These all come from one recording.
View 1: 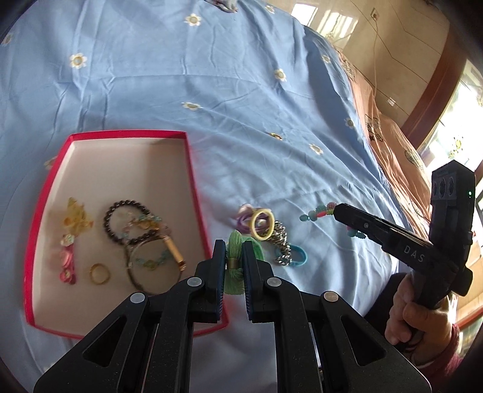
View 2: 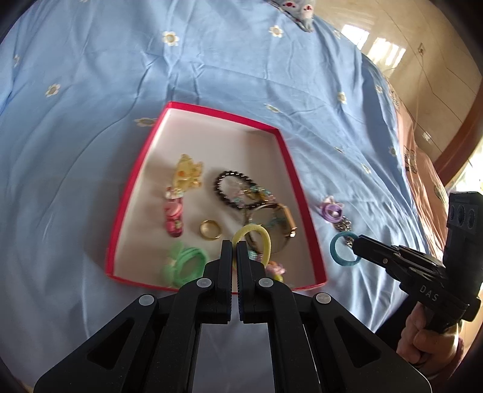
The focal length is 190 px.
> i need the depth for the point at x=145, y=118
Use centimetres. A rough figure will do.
28 centimetres
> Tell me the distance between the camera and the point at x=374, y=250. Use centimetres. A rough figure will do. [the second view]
13 centimetres
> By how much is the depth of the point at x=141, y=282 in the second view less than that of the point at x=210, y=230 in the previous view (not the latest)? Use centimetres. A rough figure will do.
9 centimetres
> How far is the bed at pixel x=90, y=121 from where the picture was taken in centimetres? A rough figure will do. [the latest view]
24 centimetres
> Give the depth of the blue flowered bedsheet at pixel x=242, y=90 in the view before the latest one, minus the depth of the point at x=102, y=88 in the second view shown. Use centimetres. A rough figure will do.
17 centimetres
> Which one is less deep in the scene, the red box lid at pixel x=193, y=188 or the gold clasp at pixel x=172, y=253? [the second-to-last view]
the gold clasp
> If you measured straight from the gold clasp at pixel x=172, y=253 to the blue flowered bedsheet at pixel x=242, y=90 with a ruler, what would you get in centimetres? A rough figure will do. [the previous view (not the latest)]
47 centimetres
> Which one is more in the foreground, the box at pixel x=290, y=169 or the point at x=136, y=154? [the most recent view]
the point at x=136, y=154
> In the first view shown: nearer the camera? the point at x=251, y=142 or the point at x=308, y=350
the point at x=308, y=350
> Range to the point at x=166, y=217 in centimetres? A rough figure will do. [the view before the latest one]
22 centimetres
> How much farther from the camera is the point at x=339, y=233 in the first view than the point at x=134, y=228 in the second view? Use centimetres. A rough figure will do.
12 centimetres
